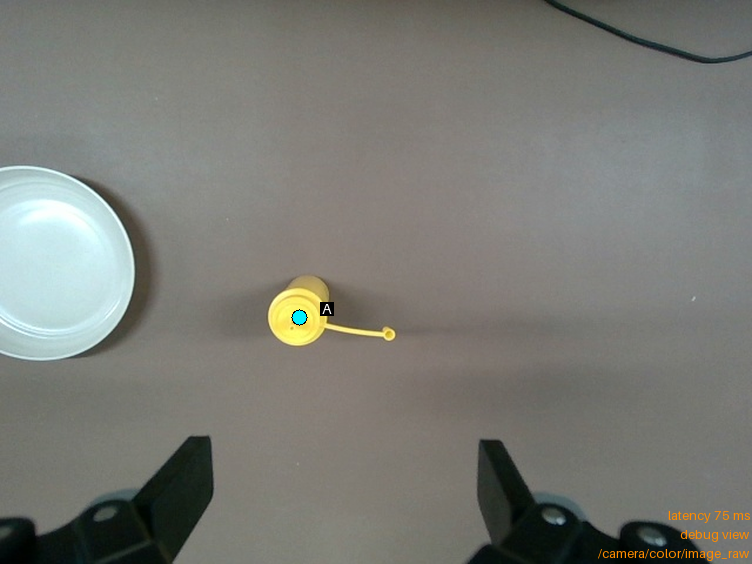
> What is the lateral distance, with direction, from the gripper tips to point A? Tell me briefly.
5.0 centimetres to the left.
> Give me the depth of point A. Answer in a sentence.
Point A sits about 35.8 centimetres away.
